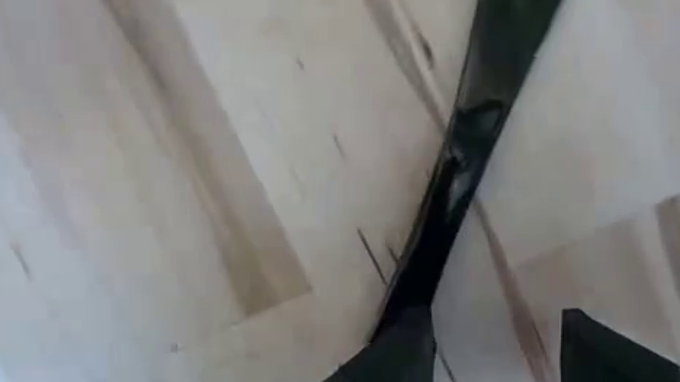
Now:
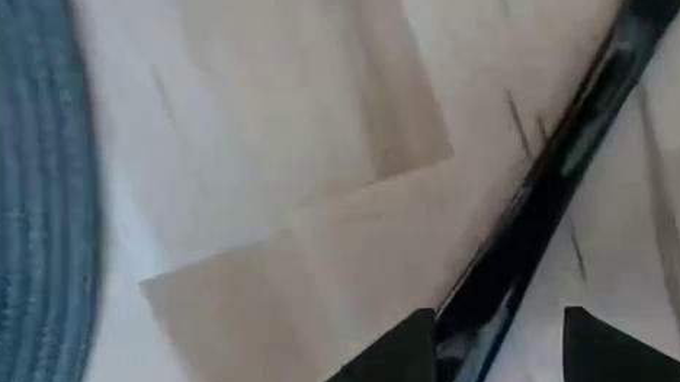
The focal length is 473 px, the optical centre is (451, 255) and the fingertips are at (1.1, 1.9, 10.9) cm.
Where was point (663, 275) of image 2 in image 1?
[532, 376]
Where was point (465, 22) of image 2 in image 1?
[306, 164]
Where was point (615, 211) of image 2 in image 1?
[475, 324]
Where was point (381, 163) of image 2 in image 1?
[245, 303]
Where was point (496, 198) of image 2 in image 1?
[361, 317]
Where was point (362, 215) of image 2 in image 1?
[233, 356]
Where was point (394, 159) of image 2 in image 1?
[256, 298]
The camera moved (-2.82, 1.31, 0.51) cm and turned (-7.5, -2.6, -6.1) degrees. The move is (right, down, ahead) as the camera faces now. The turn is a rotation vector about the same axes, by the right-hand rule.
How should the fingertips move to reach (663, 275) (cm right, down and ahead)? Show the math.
In image 1: (532, 376)
Lens distortion: small
Corrected for the turn = (532, 376) rotated by (7.5, 2.6, 6.1) degrees = (542, 321)
Shift in x = 542 - 663 = -121 px
Pixels from centre = 542 - 451 = 91 px
Depth = (focal length * move right - pixels from centre * move ahead) / shift = (473 * (-2.82) - 91 * 0.51) / (-121) = (-1333.86 - 46.41) / (-121) = -1380.27 / (-121) = 11.4 cm
Right of the camera = (x - centre x) * depth / focal length = (663 - 451) * 11.4 / 473 = 5.1 cm
Down from the camera = (y - centre y) * depth / focal length = (275 - 255) * 11.4 / 473 = 0.5 cm
Offset = (right, down, depth) - fingertips = (5.1, 0.5, 11.4) - (1.1, 1.9, 10.9) = (4.0, -1.4, 0.5) cm
Would closing now pinch that exact spot? maybe
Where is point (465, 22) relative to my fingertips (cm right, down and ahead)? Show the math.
In image 1: (306, 164)
Lens distortion: small
Corrected for the turn = (306, 164) rotated by (7.5, 2.6, 6.1) degrees = (338, 85)
Shift in x = 338 - 465 = -127 px
Pixels from centre = 338 - 451 = -113 px
Depth = (focal length * move right - pixels from centre * move ahead) / shift = (473 * (-2.82) - (-113) * 0.51) / (-127) = (-1333.86 - (-57.63)) / (-127) = -1276.23 / (-127) = 10.0 cm
Right of the camera = (x - centre x) * depth / focal length = (465 - 451) * 10.0 / 473 = 0.3 cm
Down from the camera = (y - centre y) * depth / focal length = (22 - 255) * 10.0 / 473 = -4.9 cm
Offset = (right, down, depth) - fingertips = (0.3, -4.9, 10.0) - (1.1, 1.9, 10.9) = (-0.8, -6.8, -0.9) cm
Would closing now pinch that exact spot? no
